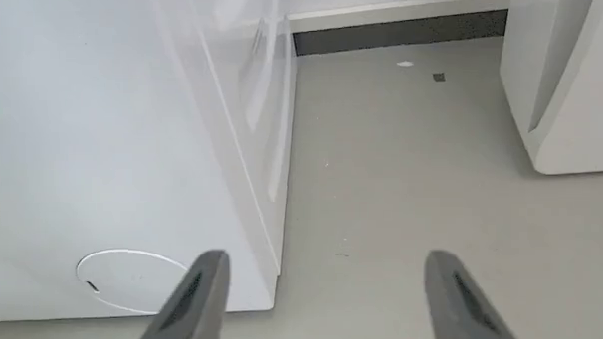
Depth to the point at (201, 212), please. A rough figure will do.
37 cm
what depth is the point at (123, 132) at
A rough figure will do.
32 cm
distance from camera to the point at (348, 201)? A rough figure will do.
61 cm
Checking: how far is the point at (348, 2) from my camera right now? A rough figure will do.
82 cm
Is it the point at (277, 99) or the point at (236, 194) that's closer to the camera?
the point at (236, 194)
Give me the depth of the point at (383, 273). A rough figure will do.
52 cm
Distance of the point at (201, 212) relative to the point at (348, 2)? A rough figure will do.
56 cm
